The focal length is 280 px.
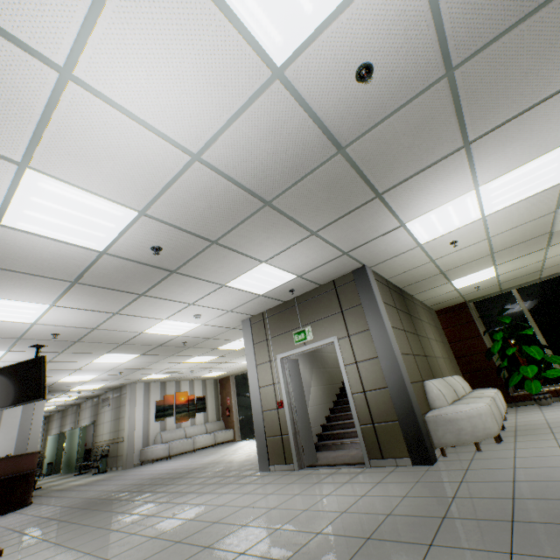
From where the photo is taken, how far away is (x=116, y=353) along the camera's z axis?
25.8 feet

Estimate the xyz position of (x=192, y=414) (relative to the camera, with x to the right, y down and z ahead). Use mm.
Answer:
(-4414, 6809, 14195)

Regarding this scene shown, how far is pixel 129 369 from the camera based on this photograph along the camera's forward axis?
33.0 ft

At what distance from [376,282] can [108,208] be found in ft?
15.3

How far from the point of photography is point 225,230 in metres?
3.64

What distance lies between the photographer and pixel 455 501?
2703mm

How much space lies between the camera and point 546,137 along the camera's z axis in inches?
123

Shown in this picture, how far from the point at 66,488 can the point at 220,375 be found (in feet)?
24.4

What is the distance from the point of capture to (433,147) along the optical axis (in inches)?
117

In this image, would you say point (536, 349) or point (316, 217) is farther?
point (536, 349)

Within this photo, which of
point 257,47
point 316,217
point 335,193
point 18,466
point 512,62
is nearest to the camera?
point 257,47

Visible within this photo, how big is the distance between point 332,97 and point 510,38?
1356mm

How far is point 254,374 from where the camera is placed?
6.50 metres

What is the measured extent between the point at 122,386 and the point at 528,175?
605 inches

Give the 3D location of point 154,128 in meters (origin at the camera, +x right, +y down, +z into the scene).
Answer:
(-1.02, -1.23, 2.27)

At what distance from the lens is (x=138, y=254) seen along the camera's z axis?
3.79 meters

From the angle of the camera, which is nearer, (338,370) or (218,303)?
(218,303)

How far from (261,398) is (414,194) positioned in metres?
5.07

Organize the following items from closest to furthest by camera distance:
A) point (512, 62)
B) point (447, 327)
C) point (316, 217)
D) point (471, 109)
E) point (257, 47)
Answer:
point (257, 47), point (512, 62), point (471, 109), point (316, 217), point (447, 327)

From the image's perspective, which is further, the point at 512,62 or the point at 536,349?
the point at 536,349

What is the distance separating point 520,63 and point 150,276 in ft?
15.8

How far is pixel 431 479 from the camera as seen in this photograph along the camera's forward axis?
342cm

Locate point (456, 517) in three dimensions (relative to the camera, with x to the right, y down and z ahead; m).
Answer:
(1.51, 2.04, 2.40)
